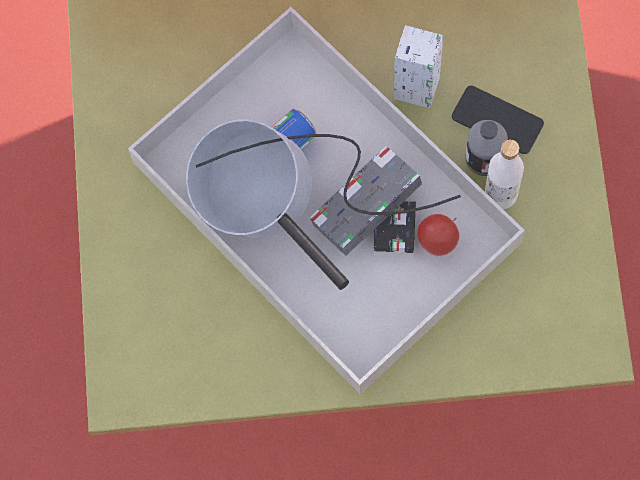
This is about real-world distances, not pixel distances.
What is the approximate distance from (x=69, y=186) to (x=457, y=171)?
1.156 metres

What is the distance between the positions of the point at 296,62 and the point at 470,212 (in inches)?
17.07

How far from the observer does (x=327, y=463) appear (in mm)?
3701

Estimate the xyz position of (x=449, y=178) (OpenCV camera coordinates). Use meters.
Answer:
(0.235, -0.111, 3.154)

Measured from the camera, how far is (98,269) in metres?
3.125

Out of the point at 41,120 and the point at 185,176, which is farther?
the point at 41,120

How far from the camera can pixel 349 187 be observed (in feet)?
10.162

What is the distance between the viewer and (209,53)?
3248 millimetres

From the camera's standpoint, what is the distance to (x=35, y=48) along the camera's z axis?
402.0 cm

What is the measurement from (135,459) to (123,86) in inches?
35.29

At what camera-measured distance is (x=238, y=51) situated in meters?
3.248

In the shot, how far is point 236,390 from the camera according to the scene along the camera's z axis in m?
3.049

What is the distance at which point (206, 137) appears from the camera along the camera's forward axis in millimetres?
3018

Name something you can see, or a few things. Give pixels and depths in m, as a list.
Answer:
- bottle (484, 145): 3.049 m
- box (397, 231): 3.100 m

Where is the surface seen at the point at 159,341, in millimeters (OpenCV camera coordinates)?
(-284, 180, 3080)

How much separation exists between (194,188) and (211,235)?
3.61 inches

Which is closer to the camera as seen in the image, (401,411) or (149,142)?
(149,142)
